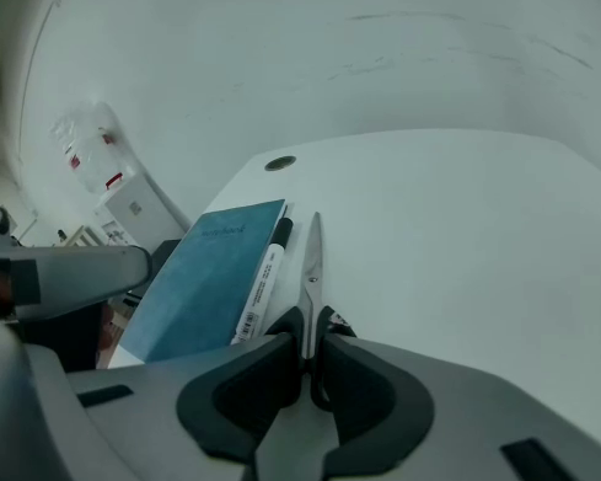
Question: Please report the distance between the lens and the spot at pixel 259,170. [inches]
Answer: Approx. 15.0 inches

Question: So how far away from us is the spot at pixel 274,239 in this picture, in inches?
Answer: Approx. 7.1 inches

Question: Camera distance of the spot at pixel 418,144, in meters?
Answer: Approx. 0.291 meters

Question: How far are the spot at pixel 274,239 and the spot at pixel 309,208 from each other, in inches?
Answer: Approx. 2.8 inches

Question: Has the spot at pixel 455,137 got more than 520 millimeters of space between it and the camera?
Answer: Nope

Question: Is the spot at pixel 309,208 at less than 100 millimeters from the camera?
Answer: Nope

